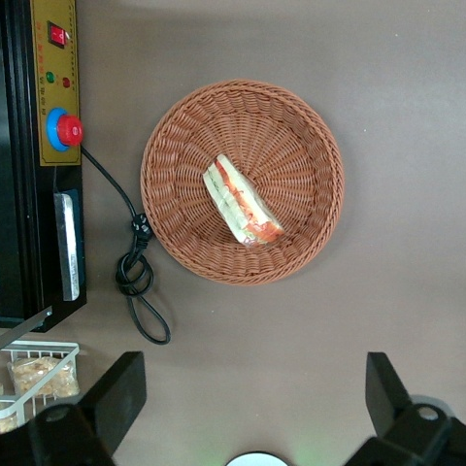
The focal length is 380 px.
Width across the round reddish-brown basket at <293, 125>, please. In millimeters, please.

Close to 294 millimeters.

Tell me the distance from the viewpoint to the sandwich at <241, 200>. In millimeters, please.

I'd estimate 502 millimeters.

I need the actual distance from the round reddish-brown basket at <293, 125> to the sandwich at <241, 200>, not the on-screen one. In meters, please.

Straight line: 0.143 meters.

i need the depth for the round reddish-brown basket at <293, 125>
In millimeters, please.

Close to 551 millimeters.

